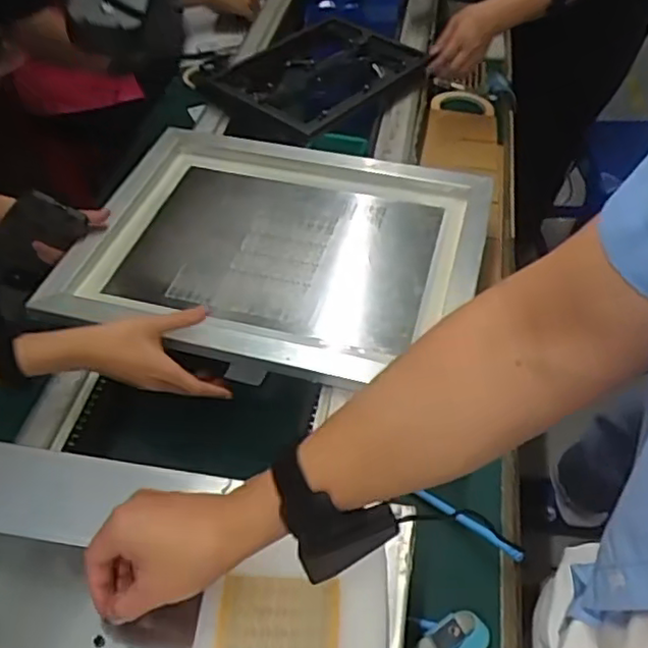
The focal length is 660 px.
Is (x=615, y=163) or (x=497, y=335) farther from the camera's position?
(x=615, y=163)

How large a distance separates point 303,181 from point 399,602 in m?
0.54

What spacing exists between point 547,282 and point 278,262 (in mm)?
462

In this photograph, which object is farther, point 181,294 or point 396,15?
point 396,15

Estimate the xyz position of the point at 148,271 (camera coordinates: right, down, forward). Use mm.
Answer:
(-196, -58, 730)

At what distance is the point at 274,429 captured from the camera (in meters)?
0.67

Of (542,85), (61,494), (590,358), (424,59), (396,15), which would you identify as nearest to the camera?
(590,358)

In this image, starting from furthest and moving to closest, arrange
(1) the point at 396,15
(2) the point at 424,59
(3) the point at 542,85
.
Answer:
(1) the point at 396,15
(3) the point at 542,85
(2) the point at 424,59

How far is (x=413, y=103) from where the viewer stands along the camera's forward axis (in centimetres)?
98.2

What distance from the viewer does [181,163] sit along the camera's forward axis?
86.1 centimetres

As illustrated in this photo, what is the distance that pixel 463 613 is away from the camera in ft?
1.83

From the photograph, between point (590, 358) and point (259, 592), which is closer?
point (590, 358)

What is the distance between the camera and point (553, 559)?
1.31m

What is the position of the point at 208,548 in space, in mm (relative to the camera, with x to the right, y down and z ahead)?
(-75, 145, 422)

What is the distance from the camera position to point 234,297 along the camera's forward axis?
0.72 m

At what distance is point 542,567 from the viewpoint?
1.31 metres

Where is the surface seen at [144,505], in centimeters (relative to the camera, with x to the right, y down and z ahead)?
(-12.3, 12.4, 44.7)

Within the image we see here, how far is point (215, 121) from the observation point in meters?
0.91

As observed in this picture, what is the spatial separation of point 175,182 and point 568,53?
77.5 cm

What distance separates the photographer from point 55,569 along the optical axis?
51.8 cm

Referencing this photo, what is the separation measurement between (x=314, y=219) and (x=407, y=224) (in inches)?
4.56

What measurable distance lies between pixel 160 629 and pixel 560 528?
1.03m

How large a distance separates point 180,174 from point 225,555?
1.874 feet
